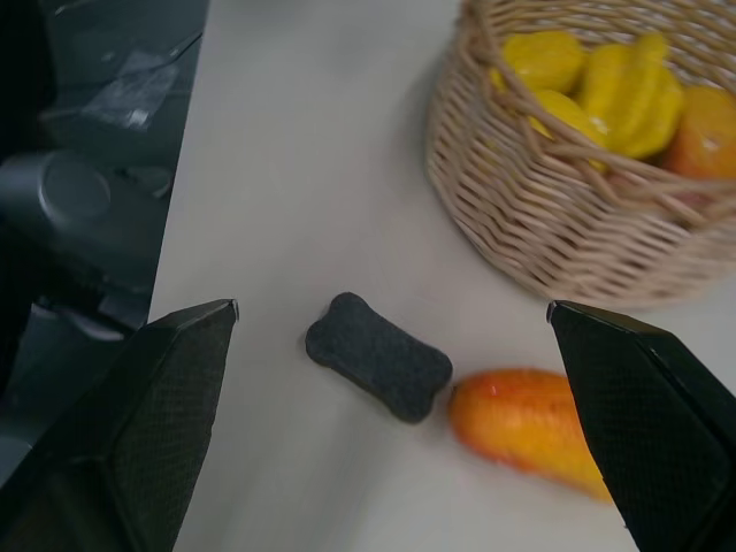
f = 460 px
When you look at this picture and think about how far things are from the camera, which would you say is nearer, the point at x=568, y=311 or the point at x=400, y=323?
The point at x=568, y=311 is in front.
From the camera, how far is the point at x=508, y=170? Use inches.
About 8.5in.
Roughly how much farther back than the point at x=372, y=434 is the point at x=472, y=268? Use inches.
By about 1.9in.
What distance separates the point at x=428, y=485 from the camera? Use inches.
Approximately 8.5in.
